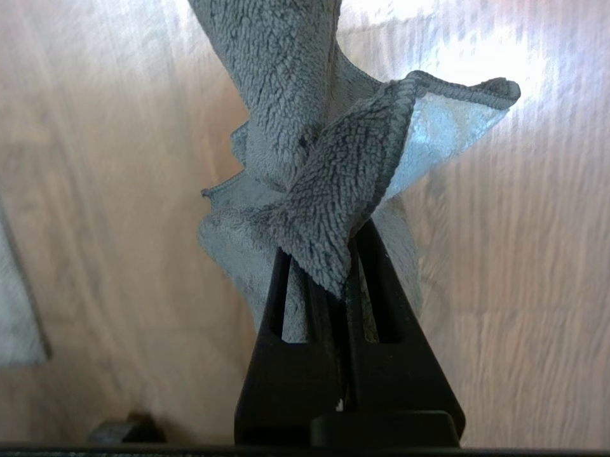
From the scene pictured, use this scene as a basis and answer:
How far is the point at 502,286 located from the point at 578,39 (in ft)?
0.785

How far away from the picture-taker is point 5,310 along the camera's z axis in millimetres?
518

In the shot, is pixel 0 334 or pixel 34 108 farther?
pixel 0 334

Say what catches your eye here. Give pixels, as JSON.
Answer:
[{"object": "cloth", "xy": [317, 190]}]

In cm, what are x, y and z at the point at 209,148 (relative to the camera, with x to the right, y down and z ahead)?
(-10.4, -8.6, 42.8)

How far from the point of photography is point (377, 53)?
379mm

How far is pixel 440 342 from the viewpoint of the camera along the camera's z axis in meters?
0.461

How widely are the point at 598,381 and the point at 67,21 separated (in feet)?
2.245

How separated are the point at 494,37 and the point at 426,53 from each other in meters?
0.060

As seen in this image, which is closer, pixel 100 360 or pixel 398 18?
pixel 398 18

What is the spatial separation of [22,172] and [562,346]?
644 millimetres

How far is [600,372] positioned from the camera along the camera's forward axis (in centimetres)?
44.6

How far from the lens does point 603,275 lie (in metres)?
0.415

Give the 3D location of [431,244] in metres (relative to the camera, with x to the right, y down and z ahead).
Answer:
(0.129, 0.015, 0.428)

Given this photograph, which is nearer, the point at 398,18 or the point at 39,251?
the point at 398,18

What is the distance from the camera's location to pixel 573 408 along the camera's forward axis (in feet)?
1.519

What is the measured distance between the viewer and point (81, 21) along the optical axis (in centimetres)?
40.5

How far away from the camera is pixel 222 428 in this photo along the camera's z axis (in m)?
0.543
